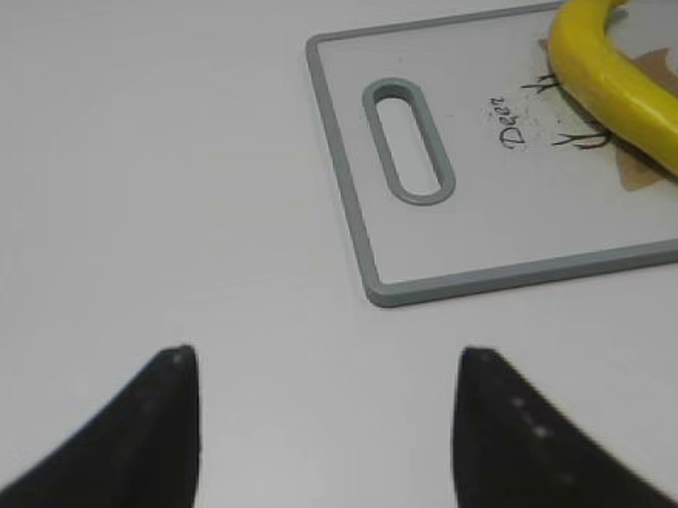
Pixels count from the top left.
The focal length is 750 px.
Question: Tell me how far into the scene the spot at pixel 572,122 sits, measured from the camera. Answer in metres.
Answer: 0.473 metres

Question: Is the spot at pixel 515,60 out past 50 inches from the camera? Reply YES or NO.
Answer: NO

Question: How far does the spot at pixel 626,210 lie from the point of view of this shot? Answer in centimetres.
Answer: 43.1 centimetres

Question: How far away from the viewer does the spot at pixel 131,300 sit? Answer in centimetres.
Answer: 40.5 centimetres

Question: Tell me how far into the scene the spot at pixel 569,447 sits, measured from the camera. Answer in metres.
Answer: 0.089 metres

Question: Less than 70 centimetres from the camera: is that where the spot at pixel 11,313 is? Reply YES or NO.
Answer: YES

